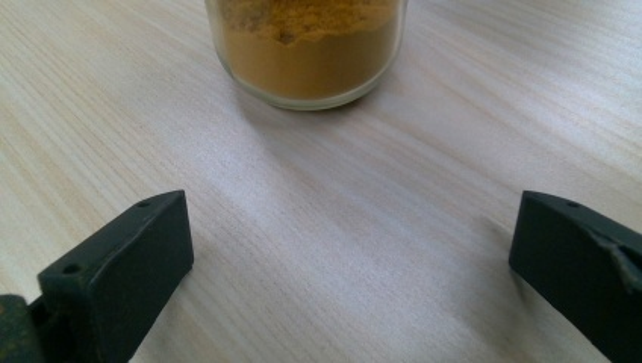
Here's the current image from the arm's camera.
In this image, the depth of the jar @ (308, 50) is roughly 0.129 m.
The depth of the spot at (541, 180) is 0.137 m.
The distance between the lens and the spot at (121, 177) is 0.141 m.
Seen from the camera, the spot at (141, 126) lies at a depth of 0.154 m.
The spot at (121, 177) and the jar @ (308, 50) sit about 0.096 m from each other.
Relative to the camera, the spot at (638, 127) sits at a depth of 0.149 m.
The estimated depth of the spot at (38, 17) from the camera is 0.190 m.
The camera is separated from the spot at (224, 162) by 0.144 m.
